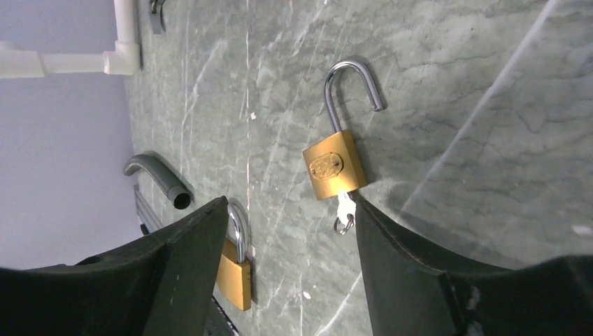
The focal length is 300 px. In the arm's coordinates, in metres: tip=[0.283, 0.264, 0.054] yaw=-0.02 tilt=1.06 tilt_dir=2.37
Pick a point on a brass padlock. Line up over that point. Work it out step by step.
Brass padlock: at (332, 160)
Where the gripper would land: (331, 194)
Gap right in the picture ≈ 0.001 m
Gap up in the picture ≈ 0.018 m
Picture right, in the arm's axes = (cos(yaw), sin(yaw)) = (cos(-0.02), sin(-0.02)) = (1.000, -0.020)
Picture up, in the arm's axes = (-sin(yaw), cos(yaw)) = (0.020, 1.000)
Move = gap right · picture right + gap up · picture up = 0.001 · (1.000, -0.020) + 0.018 · (0.020, 1.000) = (0.001, 0.018) m
Goal = tip + move = (0.283, 0.264) + (0.001, 0.018) = (0.284, 0.282) m
Distance to move = √(0.001² + 0.018²) = 0.018 m
Lined up to begin with (within 0.02 m)? 0.018 < 0.02, so yes
